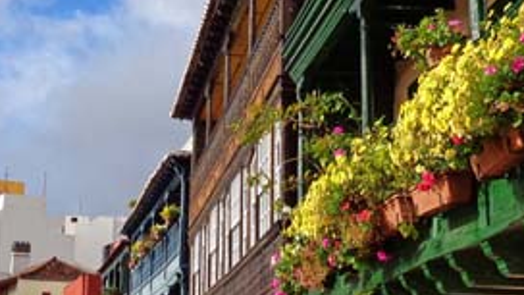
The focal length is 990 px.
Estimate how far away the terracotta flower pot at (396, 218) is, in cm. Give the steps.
Edges: (402, 193), (402, 238)
Physical size ~ 31.9 cm
Size in the image = 238 - 193 = 45 px
Depth = focal length * physical size / size in the image = 990 * 31.9 / 45 = 701.8 cm
